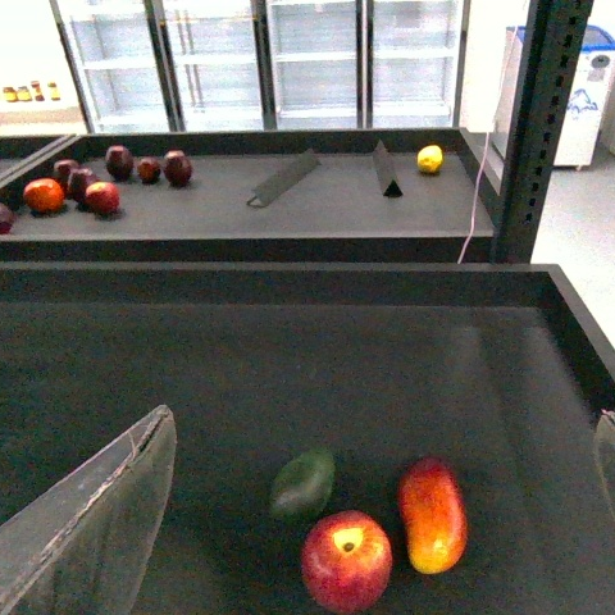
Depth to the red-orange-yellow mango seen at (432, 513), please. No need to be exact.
0.49 m

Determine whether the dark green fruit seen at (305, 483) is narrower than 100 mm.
yes

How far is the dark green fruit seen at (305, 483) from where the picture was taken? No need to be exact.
0.52 m

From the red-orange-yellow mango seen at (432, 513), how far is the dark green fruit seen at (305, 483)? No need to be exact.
0.13 m

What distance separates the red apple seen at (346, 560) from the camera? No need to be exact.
0.44 m

